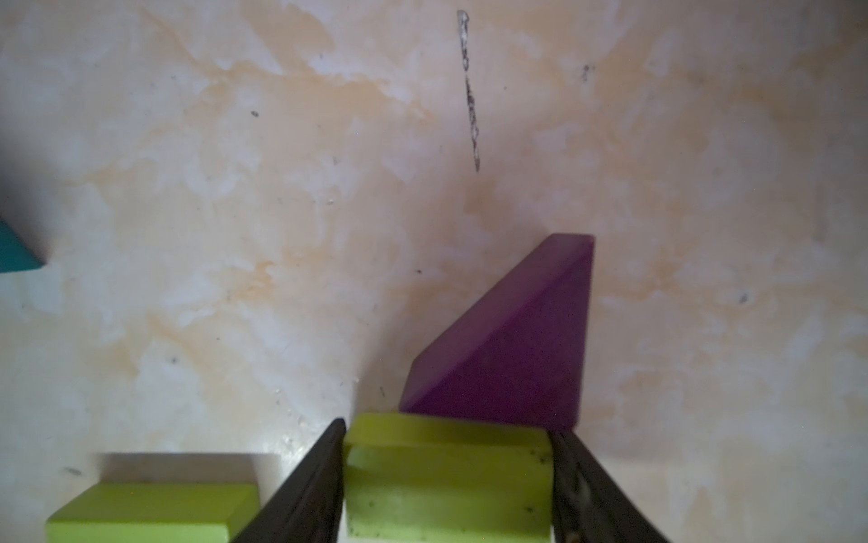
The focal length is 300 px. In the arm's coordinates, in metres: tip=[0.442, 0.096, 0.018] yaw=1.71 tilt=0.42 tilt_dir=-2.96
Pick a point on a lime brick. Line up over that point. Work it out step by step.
Lime brick: at (446, 483)
Where the gripper would land: (438, 440)
Gap right in the image ~ 0.002 m
Gap up in the image ~ -0.006 m
Image right, in the arm's axes = (cos(yaw), sin(yaw)) = (cos(1.71), sin(1.71)) = (-0.139, 0.990)
Image up, in the arm's axes = (-sin(yaw), cos(yaw)) = (-0.990, -0.139)
Move = gap right * image right + gap up * image up = 0.002 * (-0.139, 0.990) + (-0.006) * (-0.990, -0.139) = (0.006, 0.003) m
New position = tip + move = (0.442, 0.096) + (0.006, 0.003) = (0.448, 0.099) m
Length of the move = sqrt(0.006**2 + 0.003**2) = 0.007 m
Lined up already (within 0.02 m)? 0.007 < 0.02, so yes
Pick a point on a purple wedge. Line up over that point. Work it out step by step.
Purple wedge: at (512, 348)
Where the gripper would land: (438, 440)
Gap right in the image ~ 0.017 m
Gap up in the image ~ 0.035 m
Image right, in the arm's axes = (cos(yaw), sin(yaw)) = (cos(1.71), sin(1.71)) = (-0.139, 0.990)
Image up, in the arm's axes = (-sin(yaw), cos(yaw)) = (-0.990, -0.139)
Move = gap right * image right + gap up * image up = 0.017 * (-0.139, 0.990) + 0.035 * (-0.990, -0.139) = (-0.037, 0.012) m
New position = tip + move = (0.442, 0.096) + (-0.037, 0.012) = (0.405, 0.108) m
Length of the move = sqrt((-0.037)**2 + 0.012**2) = 0.039 m
Lined up already (within 0.02 m)? 0.039 >= 0.02, so no
